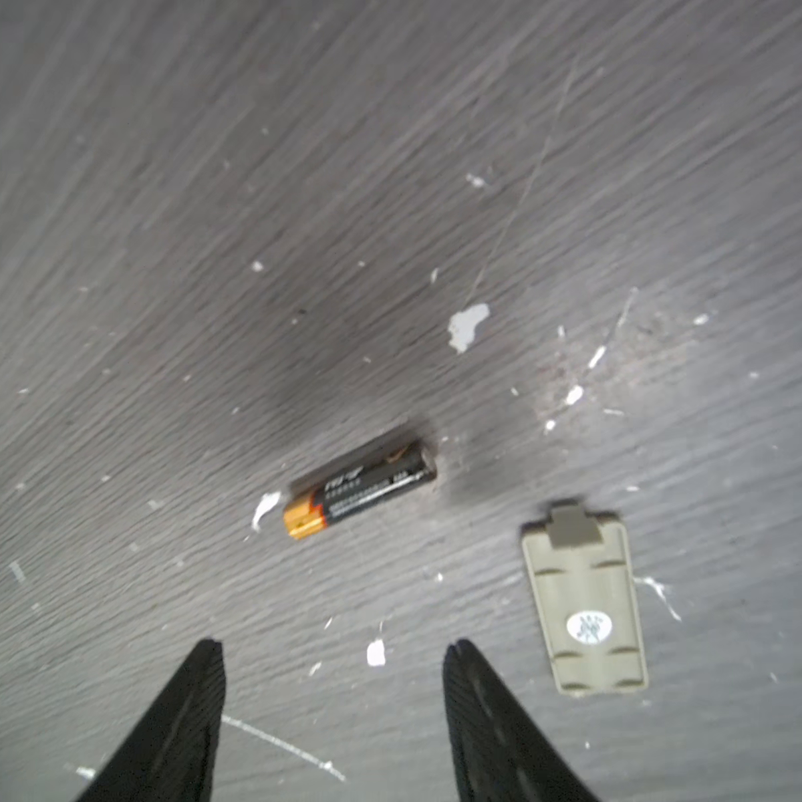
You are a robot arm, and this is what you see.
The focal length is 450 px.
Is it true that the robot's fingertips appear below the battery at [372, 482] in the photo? yes
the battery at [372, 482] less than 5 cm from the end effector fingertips yes
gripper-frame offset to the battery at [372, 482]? 1.0 cm right, 2.2 cm up and 3.0 cm forward
